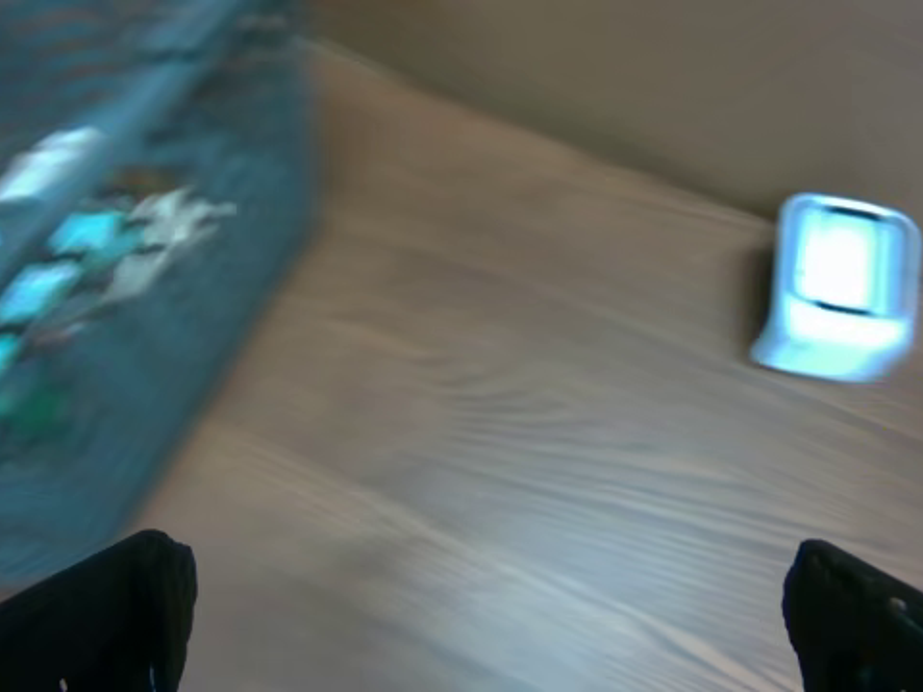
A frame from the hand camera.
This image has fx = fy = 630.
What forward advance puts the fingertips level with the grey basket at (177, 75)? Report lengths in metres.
Approximately 0.211 m.
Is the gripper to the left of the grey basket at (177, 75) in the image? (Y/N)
N.
